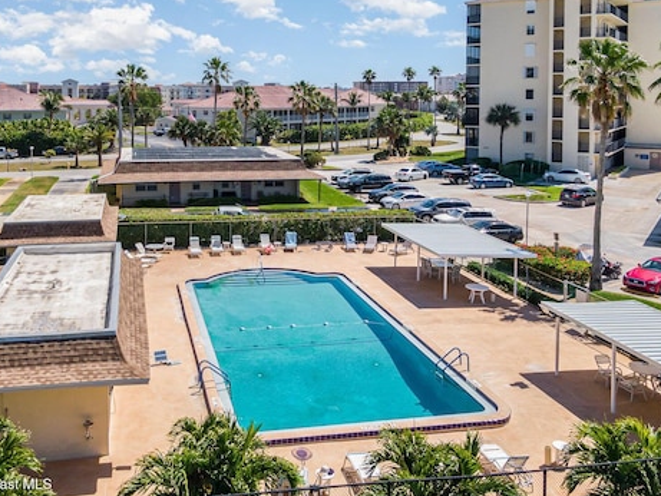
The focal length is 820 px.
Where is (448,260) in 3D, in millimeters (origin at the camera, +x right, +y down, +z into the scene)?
(5161, 535, 35941)

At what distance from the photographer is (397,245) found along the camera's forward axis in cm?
4485

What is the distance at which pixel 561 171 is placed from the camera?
2902 inches

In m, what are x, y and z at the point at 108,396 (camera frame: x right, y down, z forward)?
(-5.11, 3.41, 18.98)

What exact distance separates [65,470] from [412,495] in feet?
28.7

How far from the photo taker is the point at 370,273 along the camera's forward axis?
38.7 m

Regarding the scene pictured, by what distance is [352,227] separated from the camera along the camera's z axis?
1797 inches

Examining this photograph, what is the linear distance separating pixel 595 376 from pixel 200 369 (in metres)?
11.8

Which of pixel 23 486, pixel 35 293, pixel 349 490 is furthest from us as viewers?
pixel 35 293

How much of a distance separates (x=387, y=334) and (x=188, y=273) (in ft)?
40.9

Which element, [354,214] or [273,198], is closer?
[354,214]

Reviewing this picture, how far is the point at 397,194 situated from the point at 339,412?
38261 millimetres

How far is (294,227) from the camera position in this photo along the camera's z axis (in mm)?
45265

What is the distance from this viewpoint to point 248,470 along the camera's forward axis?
13020 millimetres

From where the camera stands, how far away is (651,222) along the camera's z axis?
53375 millimetres

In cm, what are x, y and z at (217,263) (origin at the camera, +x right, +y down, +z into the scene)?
(-562, 75, 4086)

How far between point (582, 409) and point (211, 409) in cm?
988

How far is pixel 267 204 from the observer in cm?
5838

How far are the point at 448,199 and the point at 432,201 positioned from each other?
1.05 m

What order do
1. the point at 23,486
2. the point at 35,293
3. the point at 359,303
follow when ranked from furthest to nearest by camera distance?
the point at 359,303, the point at 35,293, the point at 23,486

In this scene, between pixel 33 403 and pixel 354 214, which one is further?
pixel 354 214

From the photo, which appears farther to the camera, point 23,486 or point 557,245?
point 557,245

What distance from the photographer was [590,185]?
66.9 m
